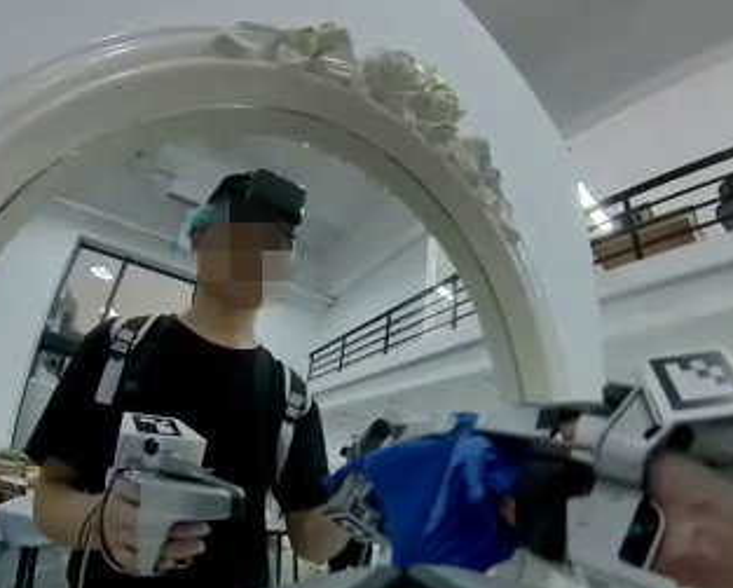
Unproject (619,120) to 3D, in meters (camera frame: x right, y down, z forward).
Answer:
(2.242, -1.734, 2.829)

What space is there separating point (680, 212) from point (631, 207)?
444 millimetres

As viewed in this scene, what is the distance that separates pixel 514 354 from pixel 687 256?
246.8 centimetres

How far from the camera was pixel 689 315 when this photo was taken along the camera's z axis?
1.770m

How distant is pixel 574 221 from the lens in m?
0.641

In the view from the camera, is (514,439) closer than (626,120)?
Yes

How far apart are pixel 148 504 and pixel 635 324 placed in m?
2.726

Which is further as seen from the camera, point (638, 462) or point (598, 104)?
point (598, 104)

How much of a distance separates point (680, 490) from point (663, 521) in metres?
0.018

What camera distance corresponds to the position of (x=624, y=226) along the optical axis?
101.84 inches

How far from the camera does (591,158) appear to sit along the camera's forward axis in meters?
3.034

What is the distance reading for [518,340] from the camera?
1.075 ft

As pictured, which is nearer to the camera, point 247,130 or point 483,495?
point 483,495

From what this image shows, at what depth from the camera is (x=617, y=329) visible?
2167 millimetres

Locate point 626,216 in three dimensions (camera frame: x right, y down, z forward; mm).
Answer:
(2113, -752, 2594)

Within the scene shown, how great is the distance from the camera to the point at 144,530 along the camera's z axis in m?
0.233

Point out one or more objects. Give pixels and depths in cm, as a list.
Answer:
- cloth [434, 493]: 20.9 cm

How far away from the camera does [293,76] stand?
0.806 feet
